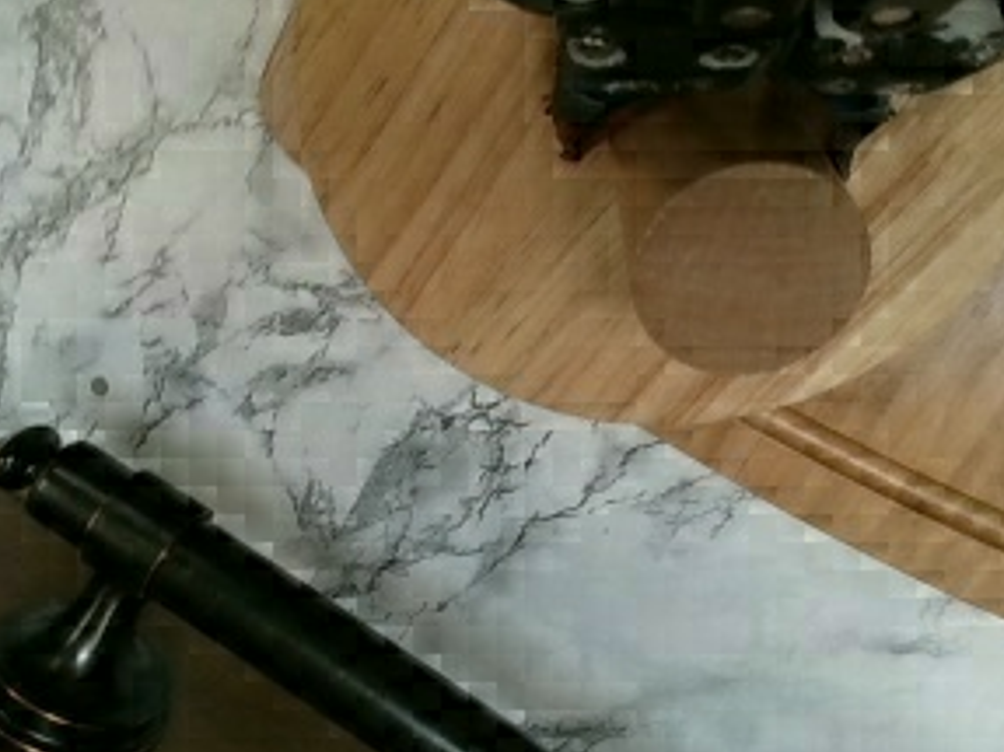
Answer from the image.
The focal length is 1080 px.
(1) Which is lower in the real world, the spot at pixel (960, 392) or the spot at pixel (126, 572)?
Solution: the spot at pixel (960, 392)
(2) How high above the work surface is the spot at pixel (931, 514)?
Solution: 1.7 centimetres
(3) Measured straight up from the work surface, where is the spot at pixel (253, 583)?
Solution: 8.4 centimetres
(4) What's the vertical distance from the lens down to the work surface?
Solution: 30.3 centimetres
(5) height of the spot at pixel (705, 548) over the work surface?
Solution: 0.0 centimetres
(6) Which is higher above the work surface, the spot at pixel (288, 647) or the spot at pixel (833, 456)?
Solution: the spot at pixel (288, 647)
